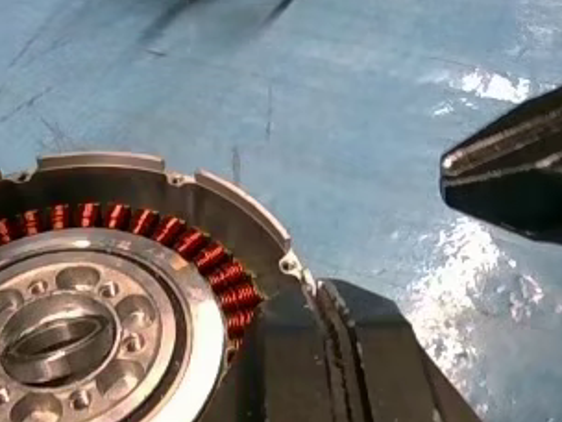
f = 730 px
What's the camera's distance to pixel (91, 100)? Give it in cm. Roughly 24.7 centimeters.
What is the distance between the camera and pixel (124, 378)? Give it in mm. Roughly 134 millimeters.
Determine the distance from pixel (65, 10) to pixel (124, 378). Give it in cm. Roughly 20.5 centimeters.
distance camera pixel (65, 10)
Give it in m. Roughly 0.296 meters.
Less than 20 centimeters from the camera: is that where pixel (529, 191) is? Yes.
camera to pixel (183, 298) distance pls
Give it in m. Roughly 0.147 meters.
